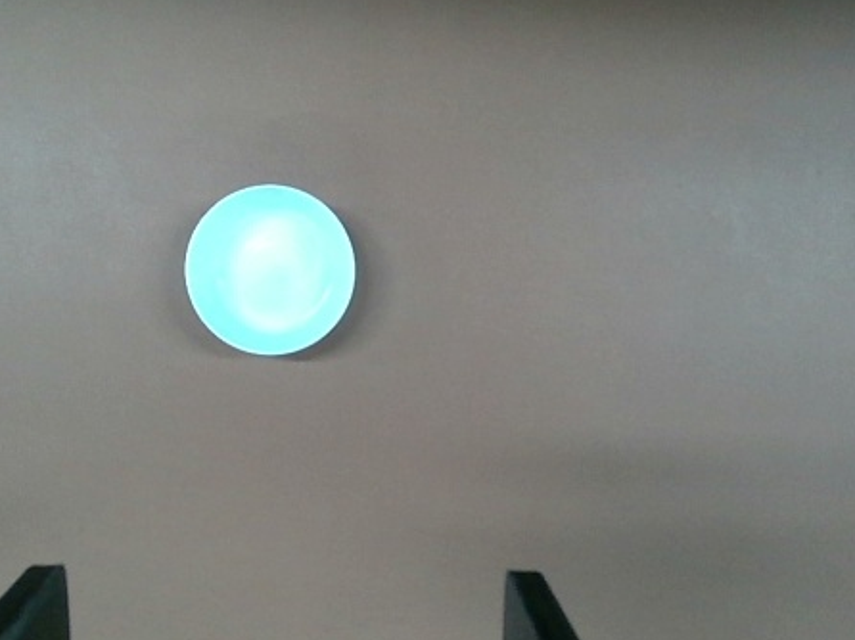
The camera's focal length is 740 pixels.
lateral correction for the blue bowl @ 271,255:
left
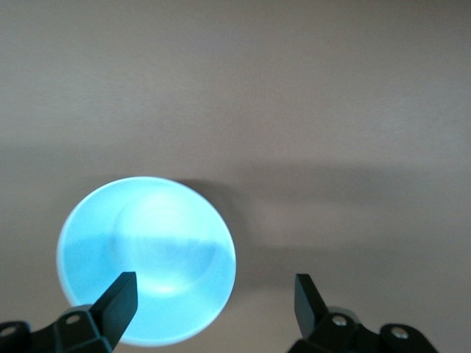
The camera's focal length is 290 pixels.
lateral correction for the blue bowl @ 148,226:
left
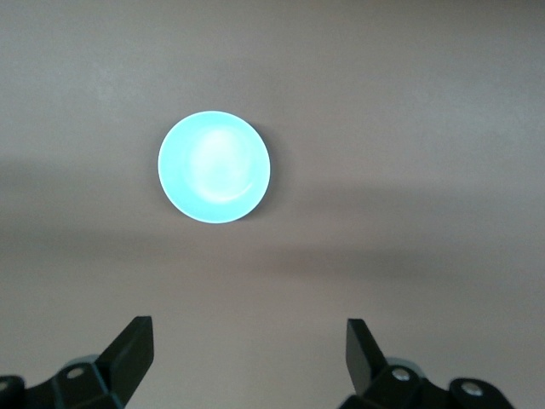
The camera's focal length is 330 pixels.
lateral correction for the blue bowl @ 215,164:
left
